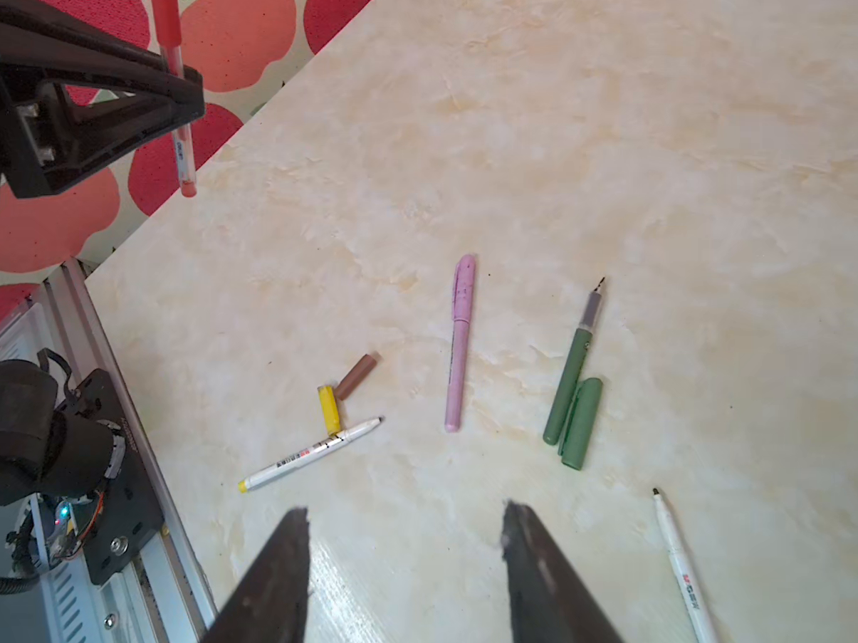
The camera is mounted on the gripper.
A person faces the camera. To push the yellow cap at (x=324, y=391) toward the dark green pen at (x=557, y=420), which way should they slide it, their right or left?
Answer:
left
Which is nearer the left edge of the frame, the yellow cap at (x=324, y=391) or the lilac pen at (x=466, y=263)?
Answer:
the yellow cap
